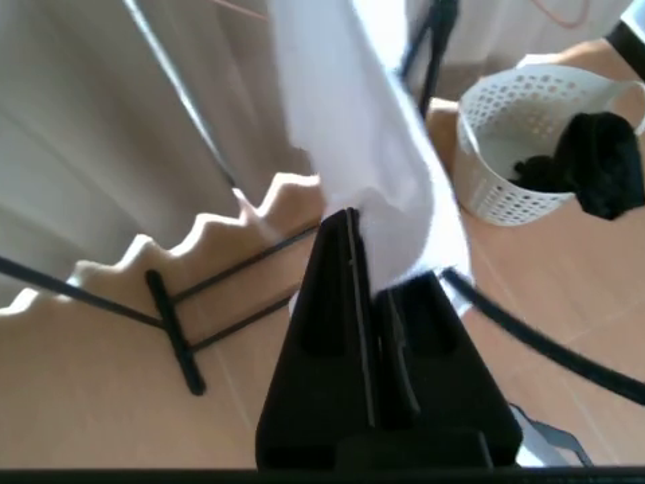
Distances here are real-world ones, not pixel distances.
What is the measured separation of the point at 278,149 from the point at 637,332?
3.756ft

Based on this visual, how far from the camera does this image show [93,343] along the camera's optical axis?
1325 millimetres

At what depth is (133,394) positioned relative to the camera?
1.260m

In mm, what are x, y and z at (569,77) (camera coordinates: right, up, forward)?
(660, 441, 1159)

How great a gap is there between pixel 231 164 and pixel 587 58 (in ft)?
4.281

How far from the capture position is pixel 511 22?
1192 mm

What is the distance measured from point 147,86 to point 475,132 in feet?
3.207

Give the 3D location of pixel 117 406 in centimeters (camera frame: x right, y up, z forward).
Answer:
(-58.5, -47.0, 125.2)

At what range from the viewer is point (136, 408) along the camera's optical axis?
4.086ft

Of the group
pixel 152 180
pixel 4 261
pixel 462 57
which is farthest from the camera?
pixel 462 57

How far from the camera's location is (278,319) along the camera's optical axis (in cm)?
130.5

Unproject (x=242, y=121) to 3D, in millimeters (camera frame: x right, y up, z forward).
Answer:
(-193, 291, 1062)

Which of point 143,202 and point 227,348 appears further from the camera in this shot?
point 227,348

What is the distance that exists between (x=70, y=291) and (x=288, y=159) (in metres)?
0.713

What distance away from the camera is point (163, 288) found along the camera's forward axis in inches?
52.98

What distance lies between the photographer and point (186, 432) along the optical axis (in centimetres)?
121.2

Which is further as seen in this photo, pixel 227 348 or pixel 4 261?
pixel 227 348

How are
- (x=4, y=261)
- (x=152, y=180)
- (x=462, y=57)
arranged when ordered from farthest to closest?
1. (x=462, y=57)
2. (x=152, y=180)
3. (x=4, y=261)

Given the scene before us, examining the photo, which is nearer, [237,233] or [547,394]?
[547,394]

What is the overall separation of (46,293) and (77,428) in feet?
1.379

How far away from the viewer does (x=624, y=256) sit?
50.98 inches

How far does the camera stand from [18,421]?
1.258m

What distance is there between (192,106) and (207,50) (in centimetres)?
12.5
